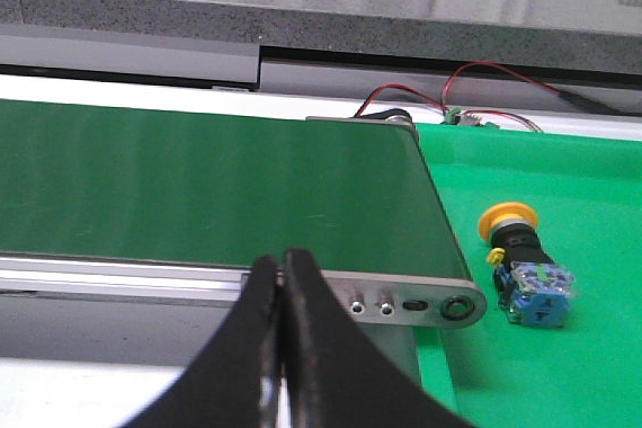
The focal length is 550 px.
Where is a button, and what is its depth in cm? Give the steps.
Location: (523, 262)
Edges: (511, 201), (545, 326)
Span in the image = √((545 − 511)² + (326 − 201)²) = 130 px
Actual span ≈ 8.1 cm
Depth = focal length × actual span ÷ span in the image = 550 × 8.1 ÷ 130 = 34.3 cm
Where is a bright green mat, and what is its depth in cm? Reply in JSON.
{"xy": [576, 362], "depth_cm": 29.7}
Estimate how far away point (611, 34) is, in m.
0.505
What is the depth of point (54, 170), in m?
0.309
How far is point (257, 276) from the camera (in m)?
0.101
